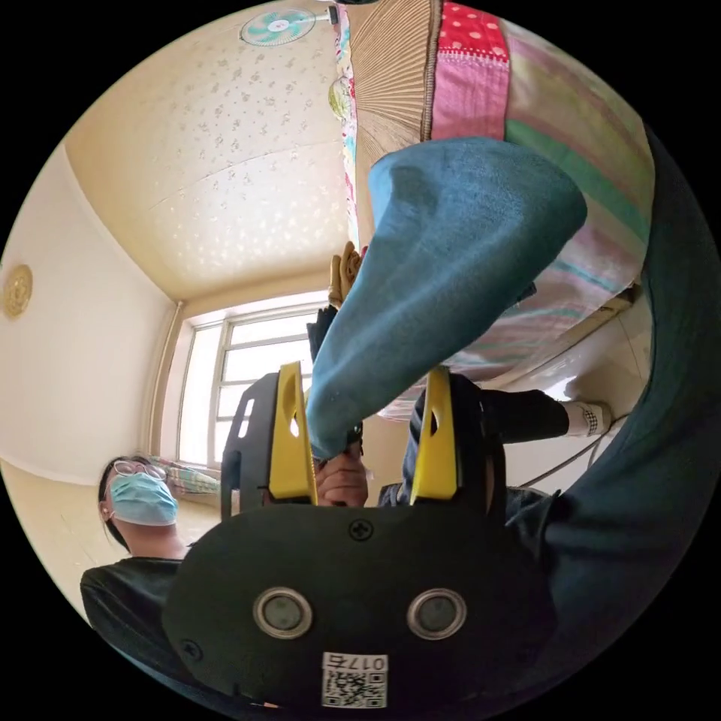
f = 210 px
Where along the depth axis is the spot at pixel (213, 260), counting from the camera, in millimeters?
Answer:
Roughly 1809 millimeters from the viewpoint.
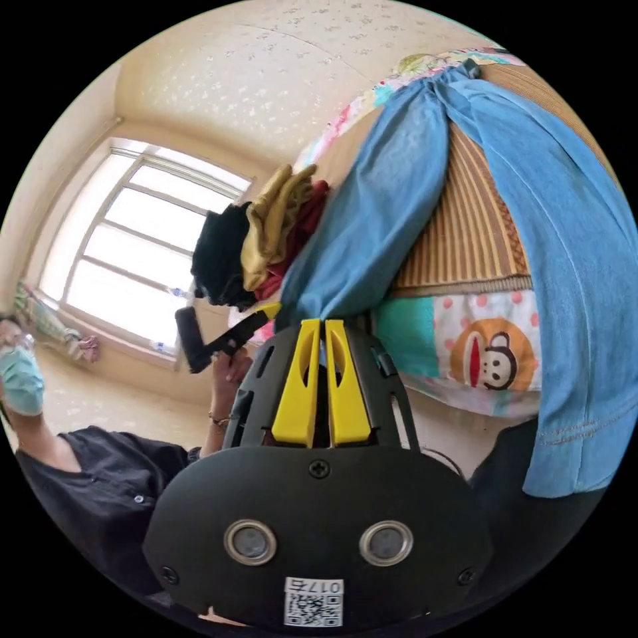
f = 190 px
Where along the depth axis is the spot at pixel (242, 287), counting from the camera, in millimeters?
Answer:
Roughly 572 millimeters from the viewpoint.
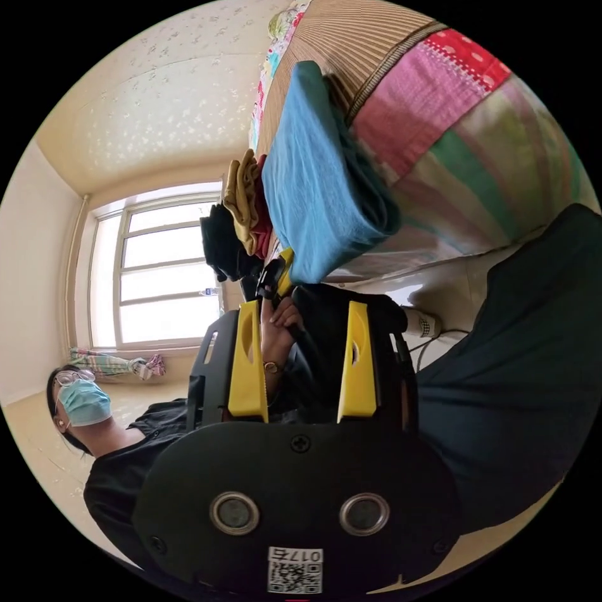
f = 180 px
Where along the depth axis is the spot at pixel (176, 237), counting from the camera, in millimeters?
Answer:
Roughly 1623 millimeters from the viewpoint.
